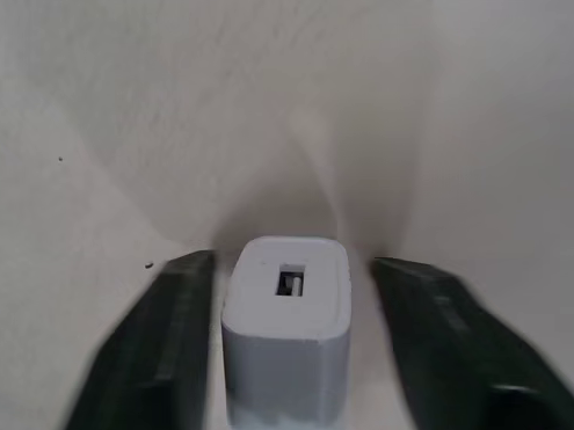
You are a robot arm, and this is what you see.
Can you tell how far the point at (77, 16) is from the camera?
Roughly 8.7 cm

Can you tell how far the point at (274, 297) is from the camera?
Roughly 8.5 cm

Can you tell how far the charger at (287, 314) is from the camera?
Roughly 8.1 cm

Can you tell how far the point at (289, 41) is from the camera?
Roughly 8.7 cm

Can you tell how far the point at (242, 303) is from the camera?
Roughly 8.3 cm

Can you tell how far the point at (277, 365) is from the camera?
Roughly 7.8 cm

